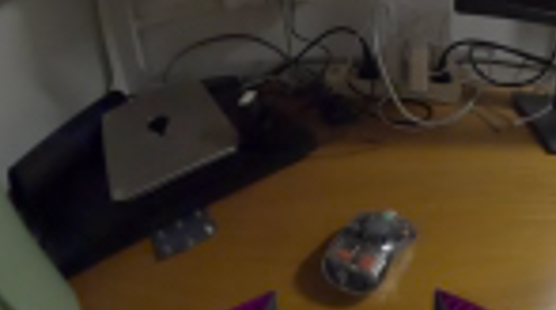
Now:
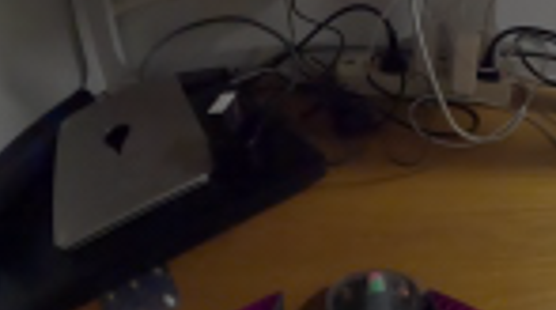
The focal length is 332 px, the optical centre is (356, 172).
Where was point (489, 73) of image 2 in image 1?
[439, 76]
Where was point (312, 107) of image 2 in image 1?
[306, 106]
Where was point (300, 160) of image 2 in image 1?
[300, 138]
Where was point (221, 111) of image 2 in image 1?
[247, 104]
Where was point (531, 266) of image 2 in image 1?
[459, 203]
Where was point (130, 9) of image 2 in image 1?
[151, 24]
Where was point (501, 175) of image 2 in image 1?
[444, 148]
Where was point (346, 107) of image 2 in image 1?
[331, 105]
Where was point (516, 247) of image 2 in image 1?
[449, 191]
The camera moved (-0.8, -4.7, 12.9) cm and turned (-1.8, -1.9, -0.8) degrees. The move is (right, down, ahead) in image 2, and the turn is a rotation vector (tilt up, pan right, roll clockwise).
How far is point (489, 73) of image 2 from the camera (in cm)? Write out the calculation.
Same point in image 1: (439, 76)
Lens distortion: too large to triangulate
Estimated depth ≈ 40.5 cm
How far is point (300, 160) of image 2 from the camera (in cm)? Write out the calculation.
Same point in image 1: (300, 138)
Lens distortion: small
Corrected for the turn = (300, 138) rotated by (1.8, 1.9, 0.8) degrees = (312, 127)
Shift in y = 127 - 160 = -33 px
Pixels from centre = 127 - 172 = -45 px
Depth = (focal length * move down - pixels from centre * move ahead) / shift = (332 * (-4.7) - (-45) * 12.9) / (-33) = (-1560.4 - (-580.5)) / (-33) = -979.9 / (-33) = 29.7 cm
